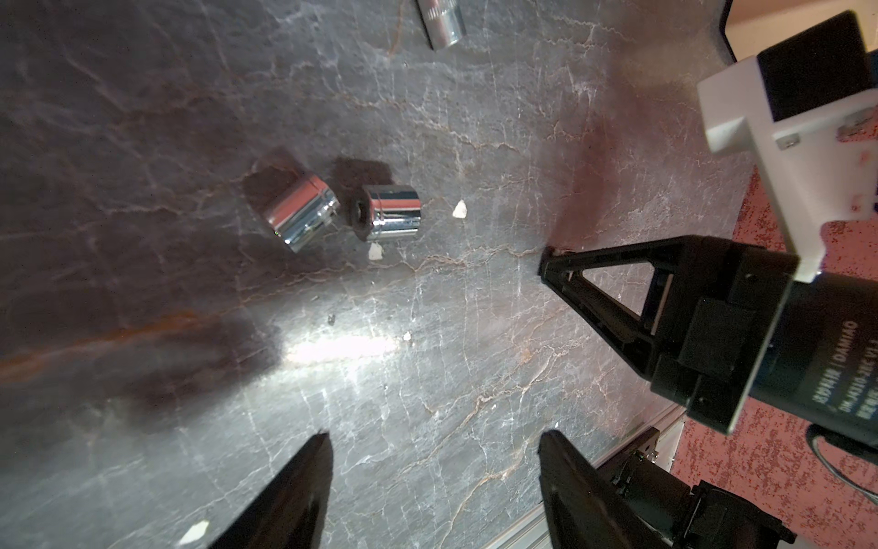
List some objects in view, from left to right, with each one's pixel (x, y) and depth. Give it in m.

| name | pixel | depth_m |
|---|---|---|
| silver metal socket | [309, 206] | 0.097 |
| silver metal socket | [379, 212] | 0.107 |
| silver metal socket | [443, 22] | 0.114 |

